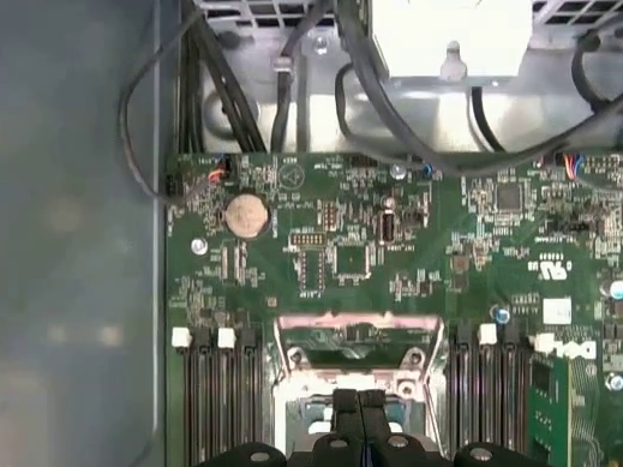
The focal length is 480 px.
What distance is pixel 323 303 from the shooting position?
0.225 meters

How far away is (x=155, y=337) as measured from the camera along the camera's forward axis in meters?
0.224

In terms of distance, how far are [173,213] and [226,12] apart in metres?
0.096

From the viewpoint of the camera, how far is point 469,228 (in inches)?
8.67

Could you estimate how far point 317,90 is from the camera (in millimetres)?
240

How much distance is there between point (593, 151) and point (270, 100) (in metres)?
0.159

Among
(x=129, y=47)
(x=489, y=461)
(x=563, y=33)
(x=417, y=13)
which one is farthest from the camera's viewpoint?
(x=563, y=33)

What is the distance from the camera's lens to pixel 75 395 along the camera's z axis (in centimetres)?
16.0

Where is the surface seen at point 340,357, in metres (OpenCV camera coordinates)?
(0.014, 0.058, 0.223)

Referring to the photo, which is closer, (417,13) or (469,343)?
(417,13)

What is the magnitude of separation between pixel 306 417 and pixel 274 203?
10.0 cm

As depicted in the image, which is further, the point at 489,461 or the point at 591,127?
the point at 591,127

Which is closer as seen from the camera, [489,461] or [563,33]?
[489,461]

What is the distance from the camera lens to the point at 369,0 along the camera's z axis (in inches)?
5.93

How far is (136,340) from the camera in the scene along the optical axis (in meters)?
0.206

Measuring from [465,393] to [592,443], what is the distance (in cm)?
6.4

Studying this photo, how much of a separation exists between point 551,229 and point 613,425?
0.096 metres

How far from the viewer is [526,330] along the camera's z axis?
0.218 meters

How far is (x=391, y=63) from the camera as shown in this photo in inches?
5.59

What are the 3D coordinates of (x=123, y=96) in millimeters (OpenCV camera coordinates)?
(-74, -54, 190)

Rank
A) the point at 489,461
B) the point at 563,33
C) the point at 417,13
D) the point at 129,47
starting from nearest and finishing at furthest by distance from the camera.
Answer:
the point at 489,461 < the point at 417,13 < the point at 129,47 < the point at 563,33

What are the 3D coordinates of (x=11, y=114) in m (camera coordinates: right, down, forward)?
(-0.078, -0.031, 0.126)
